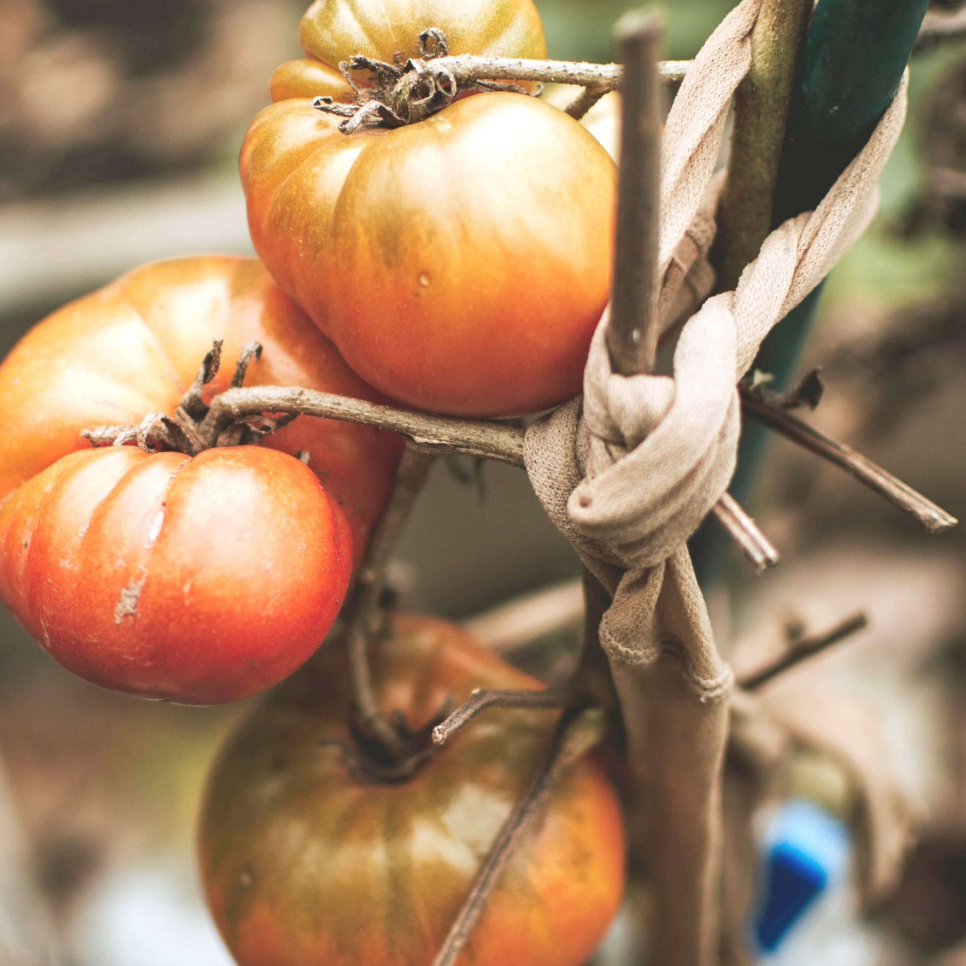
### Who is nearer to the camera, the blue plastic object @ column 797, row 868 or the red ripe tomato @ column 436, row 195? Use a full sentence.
Measured from the camera, the closer of the blue plastic object @ column 797, row 868 and the red ripe tomato @ column 436, row 195 is the red ripe tomato.

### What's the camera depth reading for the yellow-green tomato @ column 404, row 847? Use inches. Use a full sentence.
As far as I can tell, the yellow-green tomato @ column 404, row 847 is 13.3 in from the camera.

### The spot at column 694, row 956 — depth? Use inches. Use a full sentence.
The spot at column 694, row 956 has a depth from the camera of 15.0 in.

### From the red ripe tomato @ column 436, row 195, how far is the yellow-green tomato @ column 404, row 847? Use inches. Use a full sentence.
Measured point to point, the red ripe tomato @ column 436, row 195 and the yellow-green tomato @ column 404, row 847 are 5.1 in apart.

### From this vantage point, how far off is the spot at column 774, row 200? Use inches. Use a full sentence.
The depth at the spot at column 774, row 200 is 11.8 in.

